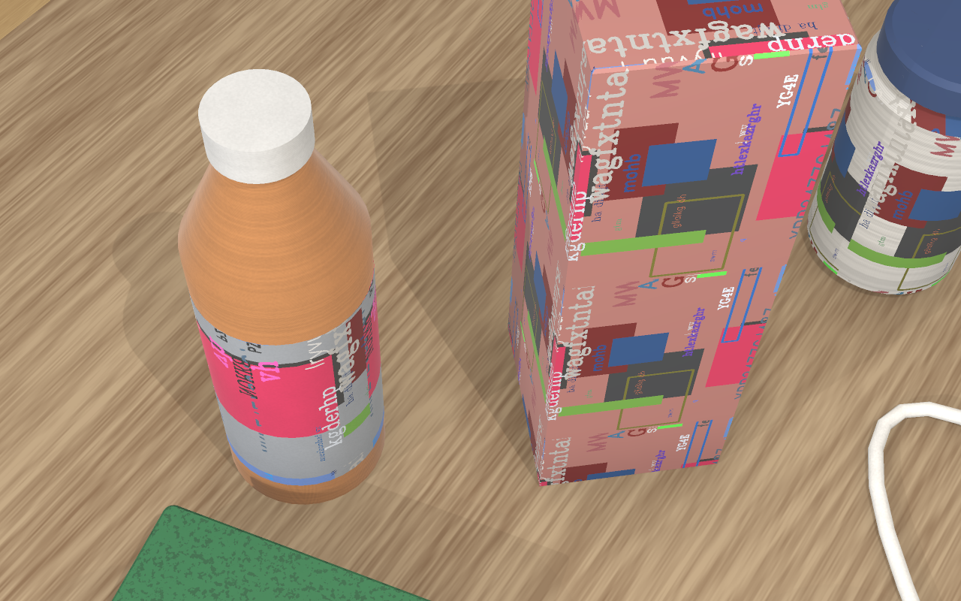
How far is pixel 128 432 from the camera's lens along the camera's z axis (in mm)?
505

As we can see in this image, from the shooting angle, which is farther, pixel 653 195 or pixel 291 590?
pixel 291 590

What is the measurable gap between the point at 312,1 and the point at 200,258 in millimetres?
282

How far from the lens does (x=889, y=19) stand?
1.546 ft

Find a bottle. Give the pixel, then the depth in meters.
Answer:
(284, 294), 0.387 meters

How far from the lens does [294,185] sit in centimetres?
37.3

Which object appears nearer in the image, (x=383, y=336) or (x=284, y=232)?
(x=284, y=232)

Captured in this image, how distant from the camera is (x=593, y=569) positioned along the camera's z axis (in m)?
0.478

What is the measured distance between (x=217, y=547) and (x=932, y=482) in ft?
0.851

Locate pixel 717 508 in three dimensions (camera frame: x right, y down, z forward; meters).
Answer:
(0.086, 0.076, 0.493)

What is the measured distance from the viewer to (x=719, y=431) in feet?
1.581

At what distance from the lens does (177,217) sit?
56.4cm

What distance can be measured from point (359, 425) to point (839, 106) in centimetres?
20.0

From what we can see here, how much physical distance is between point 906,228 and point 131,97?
1.097 feet

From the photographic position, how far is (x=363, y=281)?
407mm

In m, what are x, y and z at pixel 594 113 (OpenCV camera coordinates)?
(0.028, -0.046, 0.333)

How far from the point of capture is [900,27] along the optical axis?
0.468 meters

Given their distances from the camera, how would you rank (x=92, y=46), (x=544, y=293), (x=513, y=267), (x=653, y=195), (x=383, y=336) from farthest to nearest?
(x=92, y=46), (x=383, y=336), (x=513, y=267), (x=544, y=293), (x=653, y=195)
